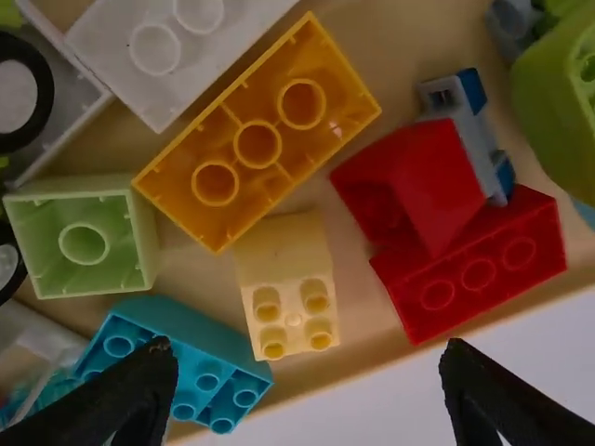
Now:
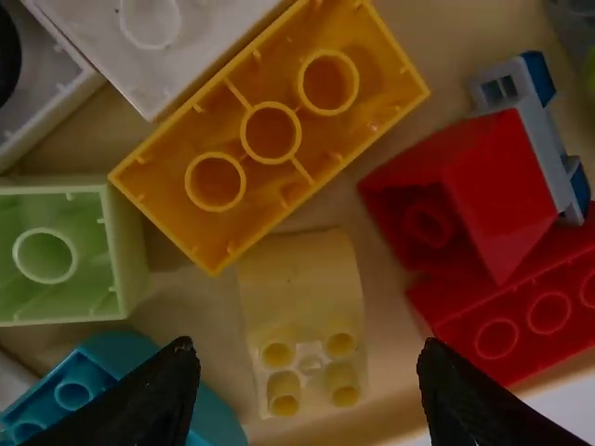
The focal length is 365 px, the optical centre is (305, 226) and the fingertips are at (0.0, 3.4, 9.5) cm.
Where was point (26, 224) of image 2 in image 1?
[66, 217]
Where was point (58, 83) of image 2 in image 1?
[83, 104]
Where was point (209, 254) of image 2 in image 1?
[212, 239]
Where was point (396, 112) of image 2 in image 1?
[356, 126]
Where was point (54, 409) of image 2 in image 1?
[106, 357]
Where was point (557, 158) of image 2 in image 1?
[486, 155]
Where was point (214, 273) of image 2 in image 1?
[217, 253]
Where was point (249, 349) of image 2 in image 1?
[245, 309]
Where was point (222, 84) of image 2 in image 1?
[219, 108]
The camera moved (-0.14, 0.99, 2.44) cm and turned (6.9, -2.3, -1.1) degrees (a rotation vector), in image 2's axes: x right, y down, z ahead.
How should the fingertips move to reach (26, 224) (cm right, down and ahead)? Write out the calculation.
Match in image 1: (66, 217)
Lens distortion: small
With the camera's turn undone = (66, 217) rotated by (-6.9, 2.3, 1.1) degrees = (85, 256)
Disparity in x = 85 − 26 = 59 px
Pixels from centre = 85 − 305 = -220 px
Depth = (focal length × move right − pixels from centre × move ahead) / disparity = (365 × (-0.14) − (-220) × 2.44) / 59 = (-51.1 − (-536.8)) / 59 = 485.7 / 59 = 8.2 cm
Right of the camera = (x − centre x) × depth / focal length = (26 − 305) × 8.2 / 365 = -6.3 cm
Down from the camera = (y − centre y) × depth / focal length = (224 − 226) × 8.2 / 365 = 0.0 cm
From the fingertips = (right, down, depth) − fingertips = (-6.3, 0.0, 8.2) − (0.0, 3.4, 9.5) = (-6.3, -3.4, -1.3) cm
Between the fingers? no
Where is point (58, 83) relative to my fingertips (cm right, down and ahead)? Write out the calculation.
Match in image 1: (83, 104)
Lens distortion: small
With the camera's turn undone = (83, 104) rotated by (-6.9, 2.3, 1.1) degrees = (111, 150)
Disparity in y = 150 − 83 = 67 px
Pixels from centre = 150 − 226 = -76 px
Depth = (focal length × move down − pixels from centre × move ahead) / disparity = (365 × 0.99 − (-76) × 2.44) / 67 = (361.35 − (-185.44)) / 67 = 546.79 / 67 = 8.2 cm
Right of the camera = (x − centre x) × depth / focal length = (58 − 305) × 8.2 / 365 = -5.5 cm
Down from the camera = (y − centre y) × depth / focal length = (83 − 226) × 8.2 / 365 = -3.2 cm
From the fingertips = (right, down, depth) − fingertips = (-5.5, -3.2, 8.2) − (0.0, 3.4, 9.5) = (-5.5, -6.6, -1.3) cm
Between the fingers? no
